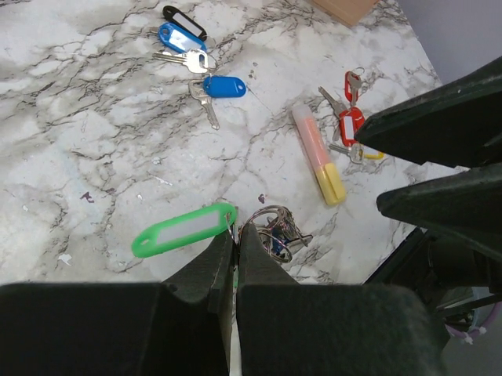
(1) Reading the image line by line, starting at the top like a page of text, which of the green plastic tag at [202, 223] or the blue key at [218, 86] comes earlier?
Solution: the blue key
(2) If someone denied that the green plastic tag at [202, 223] is farther from the camera than the blue key at [218, 86], would they be right or wrong?
Solution: right
(3) Viewing this photo on a small screen that starts at the top and scrolls down, which of the blue key at [218, 86] or the green plastic tag at [202, 223] comes into view first?
Solution: the blue key
